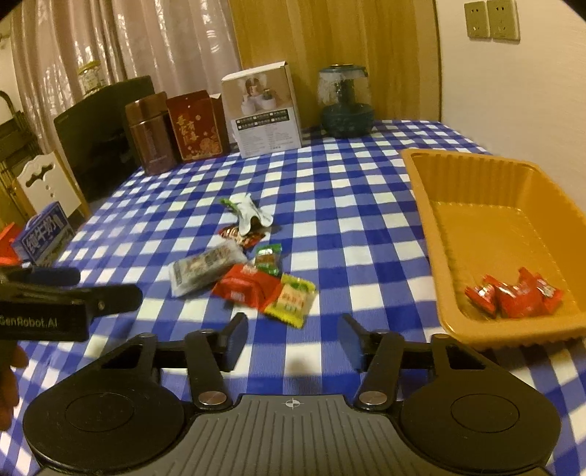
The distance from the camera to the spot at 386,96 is 23.1 in.
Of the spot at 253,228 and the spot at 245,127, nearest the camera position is the spot at 253,228.
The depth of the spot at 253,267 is 10.9 in.
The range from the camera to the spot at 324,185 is 15.8 in.
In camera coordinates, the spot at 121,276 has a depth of 12.2 in.
